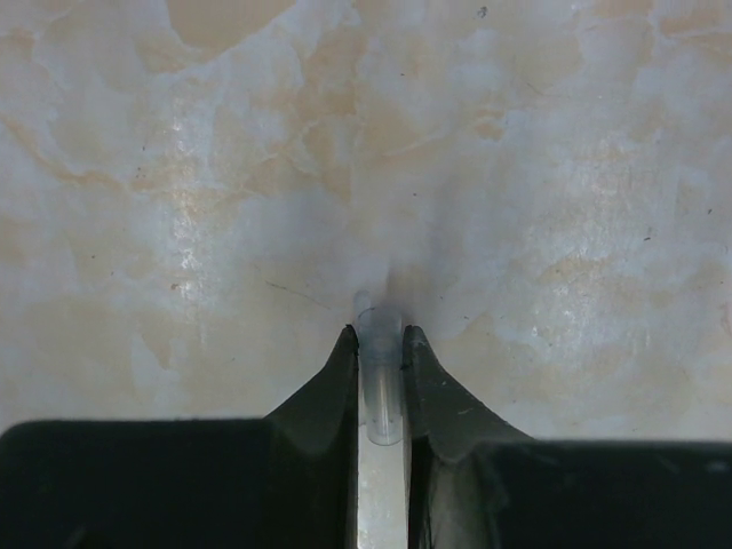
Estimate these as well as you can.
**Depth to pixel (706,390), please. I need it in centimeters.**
Pixel (706,390) sits about 15.2 cm away.

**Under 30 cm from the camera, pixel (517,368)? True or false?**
True

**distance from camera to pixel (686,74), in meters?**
Its depth is about 0.126 m.

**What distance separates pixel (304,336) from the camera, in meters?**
It's roughly 0.153 m from the lens.

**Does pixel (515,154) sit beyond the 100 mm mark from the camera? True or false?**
True

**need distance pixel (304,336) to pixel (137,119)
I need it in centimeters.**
Looks like 7.7 cm.

